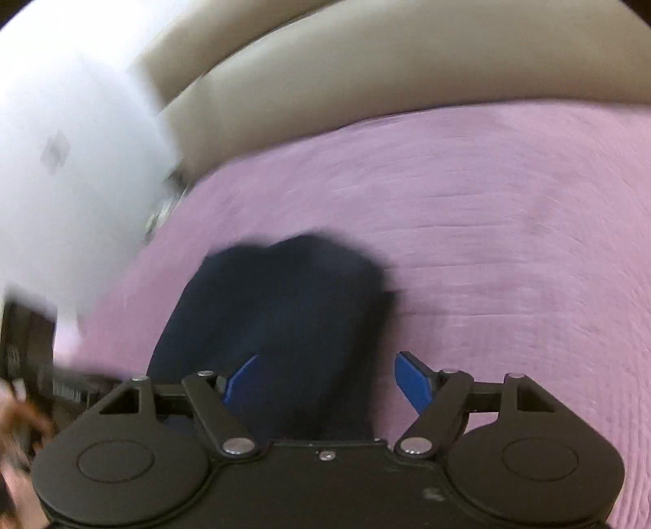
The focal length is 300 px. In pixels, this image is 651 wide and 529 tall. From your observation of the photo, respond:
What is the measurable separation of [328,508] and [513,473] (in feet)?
0.116

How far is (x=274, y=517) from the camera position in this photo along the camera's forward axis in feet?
0.121

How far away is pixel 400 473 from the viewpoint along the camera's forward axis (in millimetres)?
47

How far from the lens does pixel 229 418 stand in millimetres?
65

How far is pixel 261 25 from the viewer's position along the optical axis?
56.8cm

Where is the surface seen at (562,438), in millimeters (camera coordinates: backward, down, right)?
(-46, 36, 52)

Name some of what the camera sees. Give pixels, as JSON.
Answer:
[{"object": "cloth", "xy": [277, 324]}]

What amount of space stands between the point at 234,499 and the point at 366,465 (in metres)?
0.026

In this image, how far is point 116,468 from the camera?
0.126ft

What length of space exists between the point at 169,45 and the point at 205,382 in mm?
1077

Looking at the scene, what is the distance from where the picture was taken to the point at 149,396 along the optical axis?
7.2cm

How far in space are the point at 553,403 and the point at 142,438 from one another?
0.108m

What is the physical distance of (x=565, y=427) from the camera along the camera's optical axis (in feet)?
0.162

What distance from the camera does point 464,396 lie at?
75 mm

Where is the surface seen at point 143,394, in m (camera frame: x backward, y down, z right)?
(-0.072, 0.034, -0.056)
